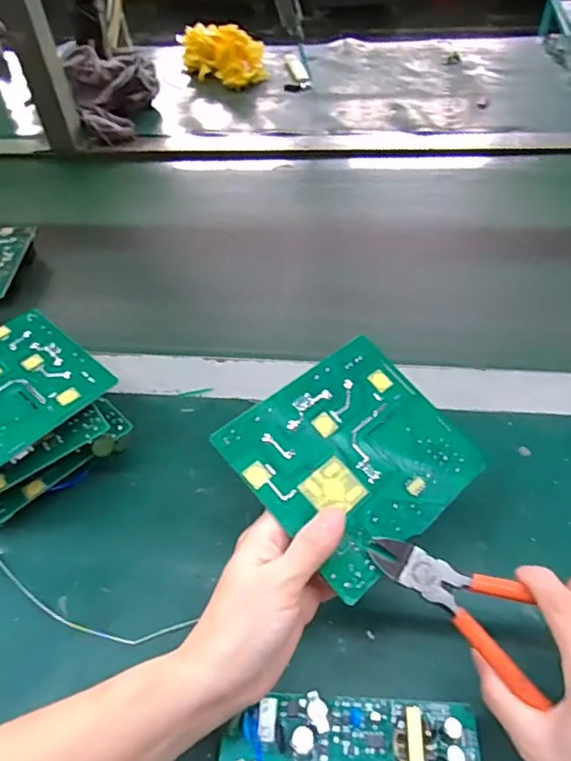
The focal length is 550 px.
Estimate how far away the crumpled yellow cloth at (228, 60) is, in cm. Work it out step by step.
Edge pixels: (182, 56), (264, 56)
True size ≈ 14.3 cm
Apparent size = 264 - 182 = 82 px
Depth = focal length * true size / apparent size = 550 * 14.3 / 82 = 95.9 cm
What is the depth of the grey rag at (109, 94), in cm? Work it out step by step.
Edge pixels: (114, 54), (113, 145)
True size ≈ 13.9 cm
Apparent size = sqrt((114 - 113)^2 + (145 - 54)^2) = 91 px
Depth = focal length * true size / apparent size = 550 * 13.9 / 91 = 84.0 cm
